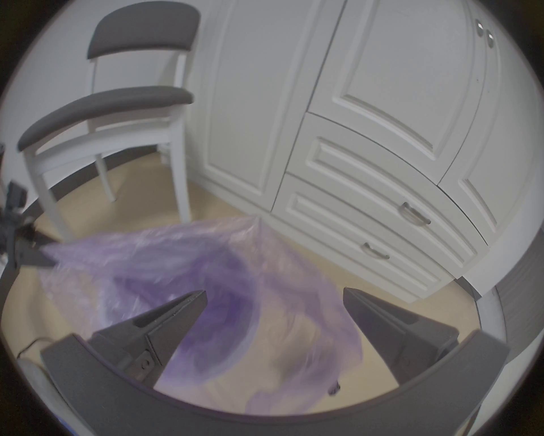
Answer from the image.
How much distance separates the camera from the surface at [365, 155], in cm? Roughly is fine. About 31 cm
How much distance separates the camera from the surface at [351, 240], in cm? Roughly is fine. About 47 cm
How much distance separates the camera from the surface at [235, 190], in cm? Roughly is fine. About 59 cm
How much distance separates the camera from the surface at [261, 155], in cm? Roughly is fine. About 45 cm
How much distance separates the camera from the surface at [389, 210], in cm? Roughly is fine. About 35 cm
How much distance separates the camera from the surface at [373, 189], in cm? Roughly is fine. About 34 cm
